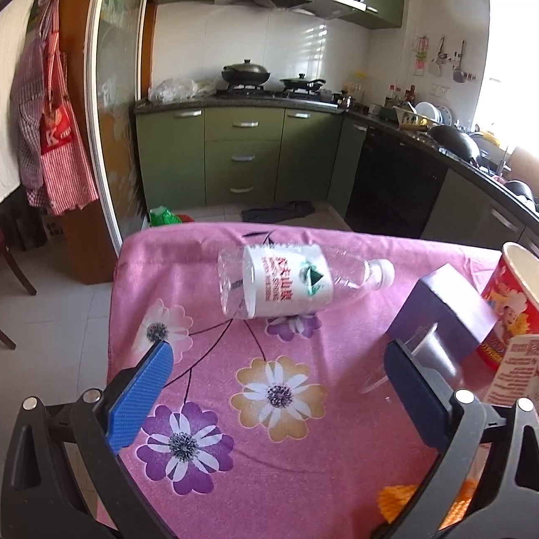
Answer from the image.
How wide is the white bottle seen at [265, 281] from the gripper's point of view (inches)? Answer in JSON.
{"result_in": 2.5}

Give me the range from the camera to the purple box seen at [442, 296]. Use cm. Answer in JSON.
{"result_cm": 17.5}

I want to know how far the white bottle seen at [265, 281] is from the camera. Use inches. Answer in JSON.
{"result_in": 7.9}

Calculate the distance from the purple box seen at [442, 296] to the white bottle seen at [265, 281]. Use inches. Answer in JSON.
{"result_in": 5.7}

